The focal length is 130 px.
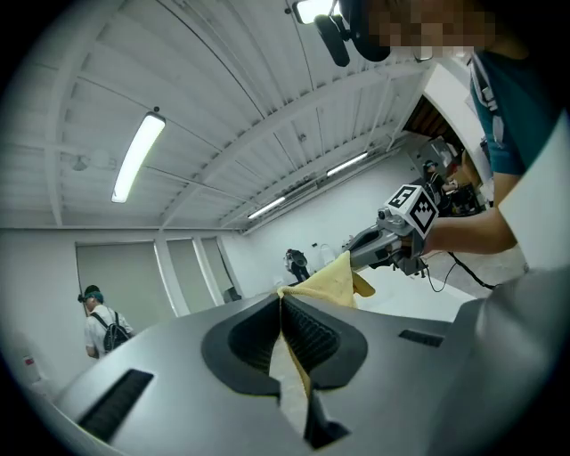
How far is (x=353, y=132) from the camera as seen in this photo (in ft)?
8.358

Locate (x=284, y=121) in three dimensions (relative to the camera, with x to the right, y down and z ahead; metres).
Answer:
(0.011, -1.365, 1.466)

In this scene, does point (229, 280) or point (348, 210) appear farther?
point (348, 210)

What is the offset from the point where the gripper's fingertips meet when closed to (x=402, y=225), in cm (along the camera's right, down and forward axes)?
(19.6, -5.7, 7.8)

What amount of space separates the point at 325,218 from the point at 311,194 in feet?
3.359

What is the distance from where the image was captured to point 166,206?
2.137m

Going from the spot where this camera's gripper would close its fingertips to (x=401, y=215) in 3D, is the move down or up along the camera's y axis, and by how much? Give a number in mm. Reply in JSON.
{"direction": "up", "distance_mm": 75}

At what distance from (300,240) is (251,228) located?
192.1cm

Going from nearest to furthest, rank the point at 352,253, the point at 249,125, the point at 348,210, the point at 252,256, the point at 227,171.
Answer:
the point at 352,253 < the point at 249,125 < the point at 227,171 < the point at 348,210 < the point at 252,256

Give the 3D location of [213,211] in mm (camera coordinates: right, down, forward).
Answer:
(-1868, -428, 3326)

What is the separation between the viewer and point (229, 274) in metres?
3.981

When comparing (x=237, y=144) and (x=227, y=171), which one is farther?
(x=227, y=171)

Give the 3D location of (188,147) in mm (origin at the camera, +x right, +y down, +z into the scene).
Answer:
(-1217, -1028, 1356)

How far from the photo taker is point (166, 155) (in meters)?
1.266

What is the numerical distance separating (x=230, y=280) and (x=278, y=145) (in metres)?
3.925

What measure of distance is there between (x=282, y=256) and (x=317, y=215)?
205.2cm

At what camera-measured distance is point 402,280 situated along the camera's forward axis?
4.126ft

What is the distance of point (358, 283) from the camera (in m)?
0.225

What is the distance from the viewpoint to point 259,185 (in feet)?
10.608

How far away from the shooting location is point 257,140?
5.236 feet

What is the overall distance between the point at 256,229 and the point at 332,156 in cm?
390.0

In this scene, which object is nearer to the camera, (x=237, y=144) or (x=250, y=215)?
(x=237, y=144)

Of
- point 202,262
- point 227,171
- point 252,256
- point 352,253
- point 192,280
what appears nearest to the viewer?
point 352,253

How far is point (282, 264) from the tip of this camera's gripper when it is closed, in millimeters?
5243

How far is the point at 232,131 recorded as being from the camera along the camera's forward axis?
4.881 ft

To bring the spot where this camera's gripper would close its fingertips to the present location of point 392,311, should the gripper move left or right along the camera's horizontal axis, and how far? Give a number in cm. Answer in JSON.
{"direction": "right", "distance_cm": 159.3}

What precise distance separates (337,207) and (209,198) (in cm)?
401.4
